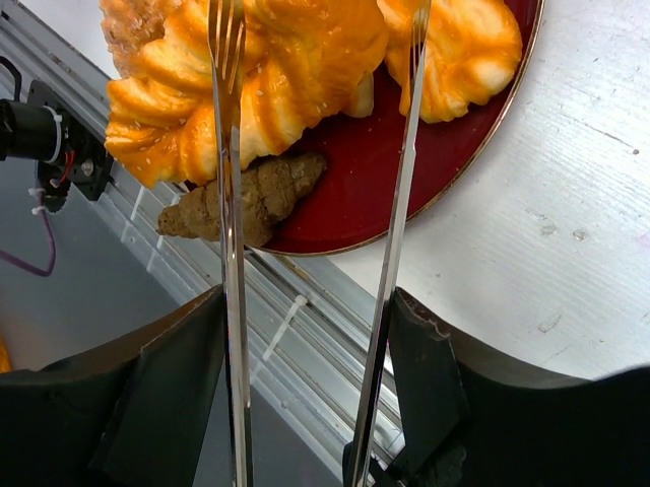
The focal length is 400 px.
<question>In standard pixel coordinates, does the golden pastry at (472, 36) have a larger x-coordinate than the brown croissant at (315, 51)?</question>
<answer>Yes.</answer>
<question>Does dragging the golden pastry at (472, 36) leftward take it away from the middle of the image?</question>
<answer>No.</answer>
